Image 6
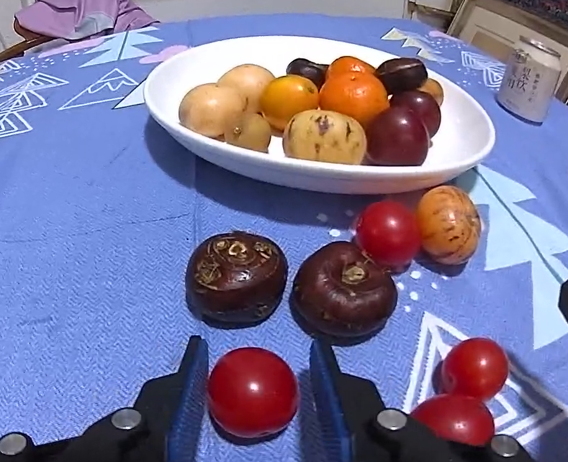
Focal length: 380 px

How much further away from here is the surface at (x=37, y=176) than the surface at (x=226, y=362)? 0.106 m
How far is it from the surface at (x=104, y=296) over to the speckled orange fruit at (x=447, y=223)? 0.160 m
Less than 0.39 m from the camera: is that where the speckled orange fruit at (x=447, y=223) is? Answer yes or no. yes
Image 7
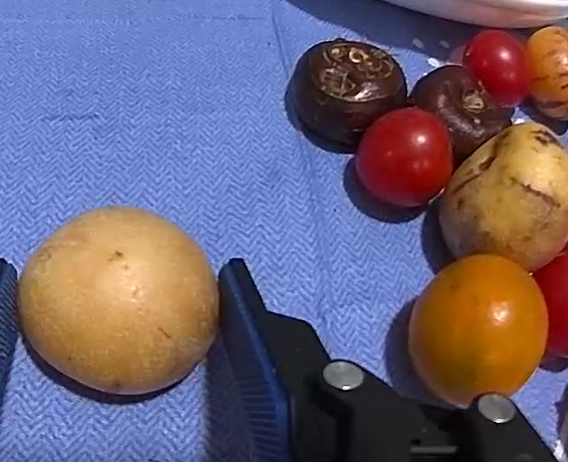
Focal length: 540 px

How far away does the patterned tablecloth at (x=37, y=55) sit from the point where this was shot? 0.175 m
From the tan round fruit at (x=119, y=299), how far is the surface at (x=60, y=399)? 0.036 m
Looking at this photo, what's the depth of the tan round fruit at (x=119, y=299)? 0.102 m
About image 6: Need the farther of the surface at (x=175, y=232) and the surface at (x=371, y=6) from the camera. the surface at (x=371, y=6)
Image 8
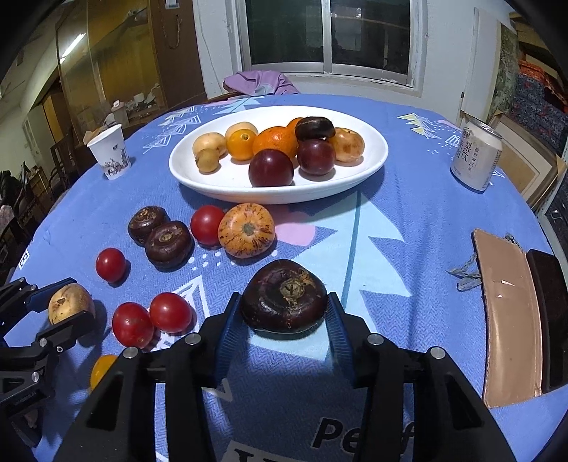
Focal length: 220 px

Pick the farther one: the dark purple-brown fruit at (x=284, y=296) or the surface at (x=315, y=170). the surface at (x=315, y=170)
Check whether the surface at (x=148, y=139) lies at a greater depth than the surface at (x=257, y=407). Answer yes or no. yes
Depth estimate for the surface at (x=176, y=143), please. 0.341 m
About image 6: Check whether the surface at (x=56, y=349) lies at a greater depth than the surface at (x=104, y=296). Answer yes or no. no
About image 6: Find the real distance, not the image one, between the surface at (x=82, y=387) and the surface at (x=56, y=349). 0.023 m
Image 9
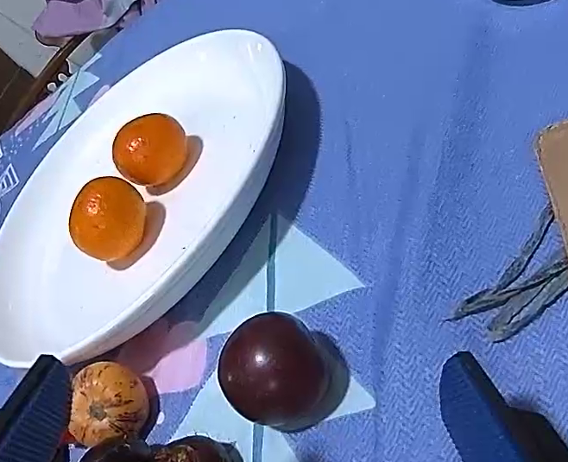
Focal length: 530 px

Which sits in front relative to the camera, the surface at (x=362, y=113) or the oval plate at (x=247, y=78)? the surface at (x=362, y=113)
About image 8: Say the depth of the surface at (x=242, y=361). 0.113 m
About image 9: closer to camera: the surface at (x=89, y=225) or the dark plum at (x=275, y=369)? the dark plum at (x=275, y=369)
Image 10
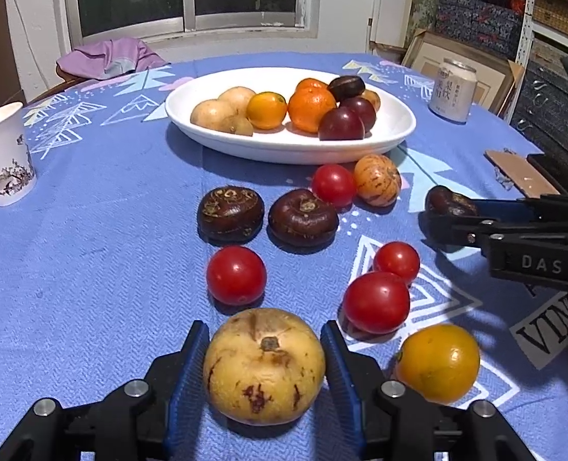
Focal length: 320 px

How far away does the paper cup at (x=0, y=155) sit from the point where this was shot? 0.185 m
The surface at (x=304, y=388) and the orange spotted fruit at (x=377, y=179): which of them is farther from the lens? the orange spotted fruit at (x=377, y=179)
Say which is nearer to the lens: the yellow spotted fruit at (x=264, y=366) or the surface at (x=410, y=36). the yellow spotted fruit at (x=264, y=366)
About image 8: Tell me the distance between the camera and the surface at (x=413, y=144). 0.288 m
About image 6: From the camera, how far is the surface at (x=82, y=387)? 0.122 m
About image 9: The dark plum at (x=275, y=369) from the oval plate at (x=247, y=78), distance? 0.206 m
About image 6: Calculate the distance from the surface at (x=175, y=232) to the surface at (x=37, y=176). 0.123 m
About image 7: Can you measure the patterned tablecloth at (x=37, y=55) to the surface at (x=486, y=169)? 0.160 m
